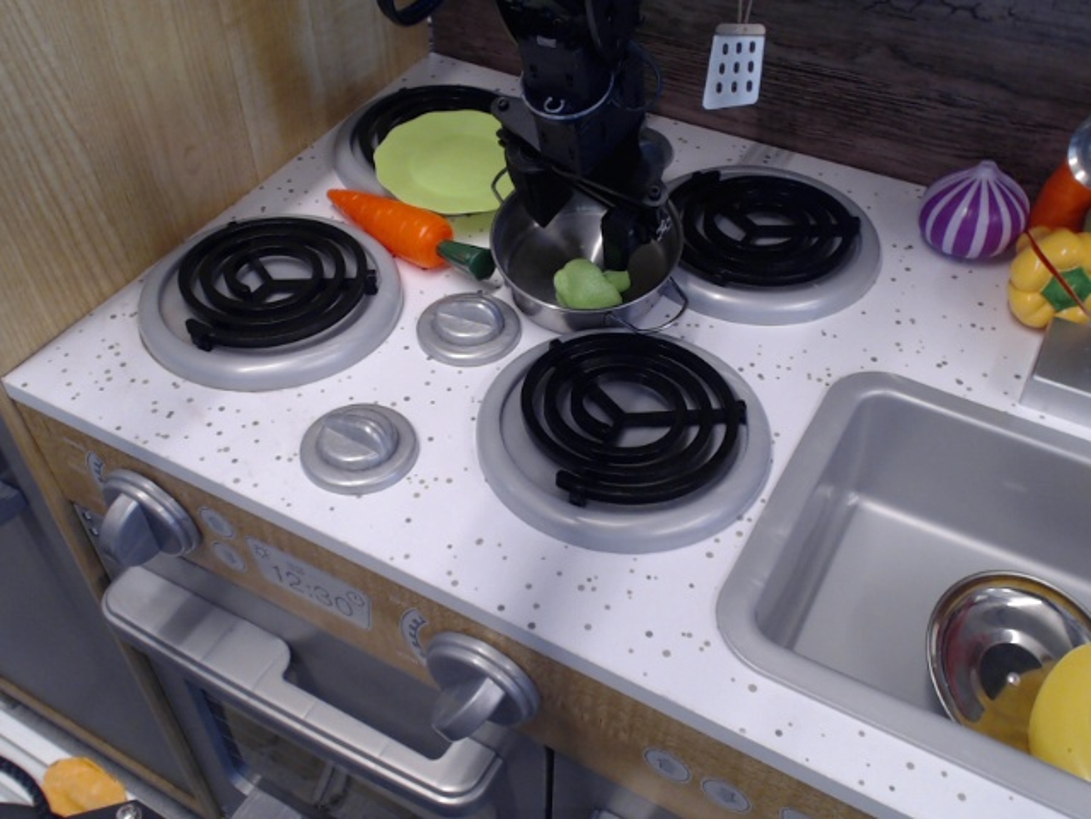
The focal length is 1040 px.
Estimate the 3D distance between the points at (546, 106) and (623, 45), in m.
0.04
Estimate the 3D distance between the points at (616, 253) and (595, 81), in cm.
9.6
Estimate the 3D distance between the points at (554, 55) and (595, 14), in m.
0.03
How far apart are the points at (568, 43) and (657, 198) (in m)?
0.09
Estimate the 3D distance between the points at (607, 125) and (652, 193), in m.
0.04
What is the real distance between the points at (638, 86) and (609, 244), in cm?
7.7
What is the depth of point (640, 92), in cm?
47.2
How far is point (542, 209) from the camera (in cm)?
54.7
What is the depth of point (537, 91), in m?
0.44
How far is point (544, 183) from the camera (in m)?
0.53
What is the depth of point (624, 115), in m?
0.47
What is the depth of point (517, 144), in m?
0.51
